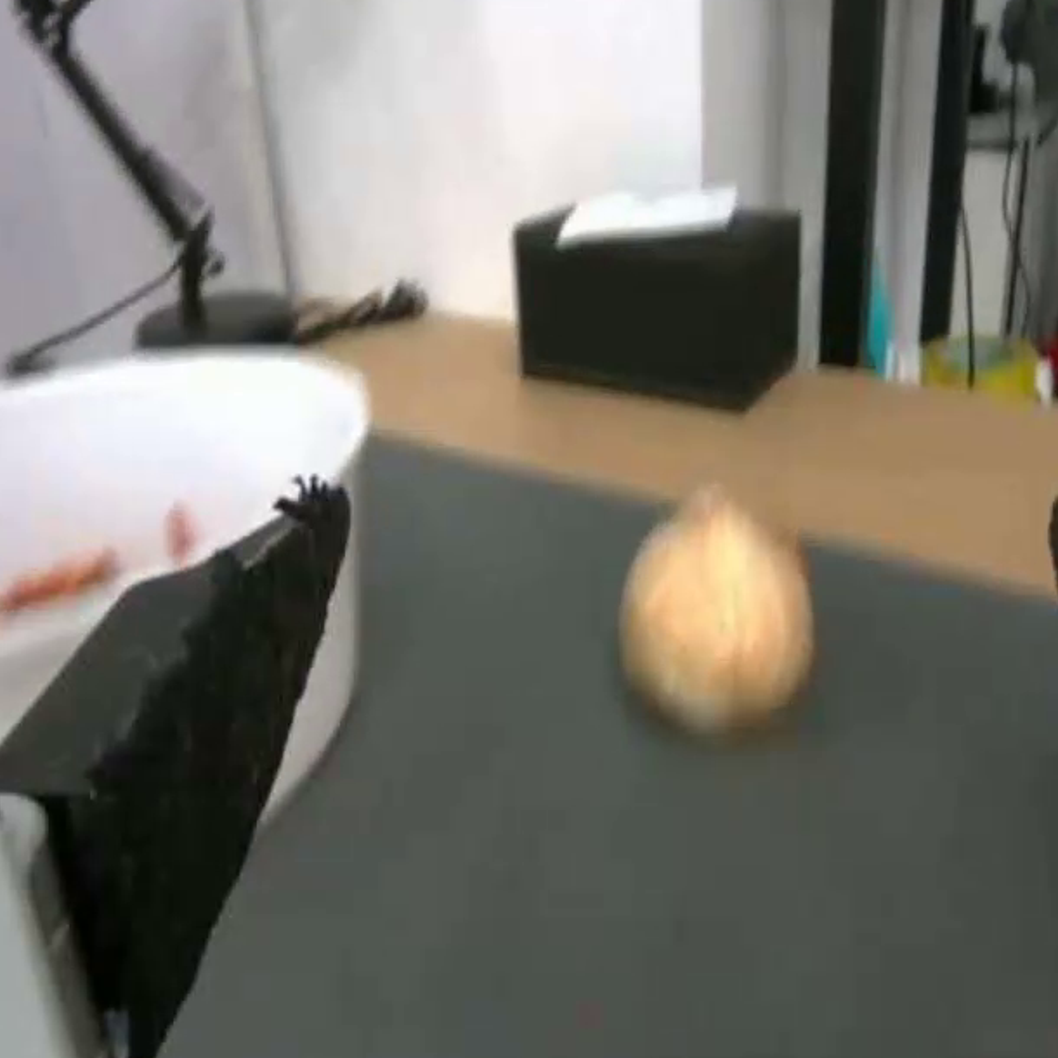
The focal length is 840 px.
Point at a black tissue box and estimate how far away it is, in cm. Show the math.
Pixel: (659, 304)
Endpoints: (516, 292), (798, 301)
Apparent span = sqrt((798 - 516)^2 + (301 - 292)^2) = 282 px
Physical span: about 22.0 cm
Depth = focal length * physical span / apparent span = 840 * 22.0 / 282 = 65.5 cm
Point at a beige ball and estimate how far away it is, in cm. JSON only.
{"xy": [717, 616], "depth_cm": 31.4}
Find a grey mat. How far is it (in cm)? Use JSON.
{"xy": [665, 913], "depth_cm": 26.5}
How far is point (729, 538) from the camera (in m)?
0.33
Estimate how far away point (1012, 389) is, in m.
0.86
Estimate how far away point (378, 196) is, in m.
0.87
